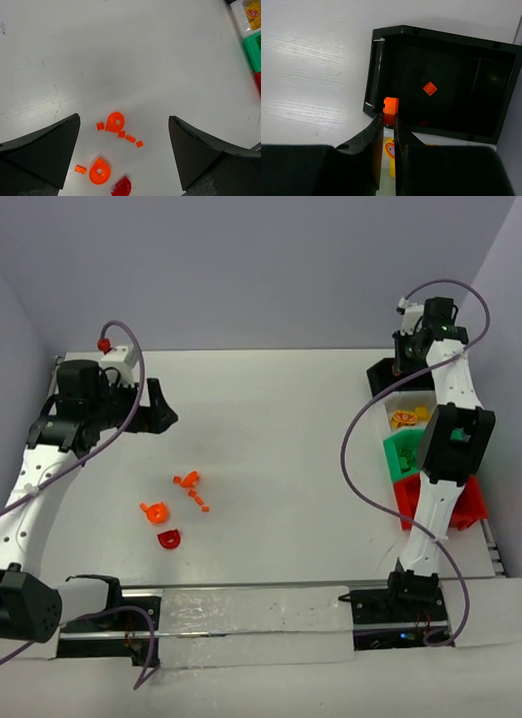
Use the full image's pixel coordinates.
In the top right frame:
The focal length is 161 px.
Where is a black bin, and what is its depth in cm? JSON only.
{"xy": [440, 33], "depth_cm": 17.4}
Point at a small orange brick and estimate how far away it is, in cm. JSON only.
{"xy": [390, 107], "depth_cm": 14.5}
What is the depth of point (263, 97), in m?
0.268
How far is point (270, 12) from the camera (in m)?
0.240
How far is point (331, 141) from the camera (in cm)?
28.3
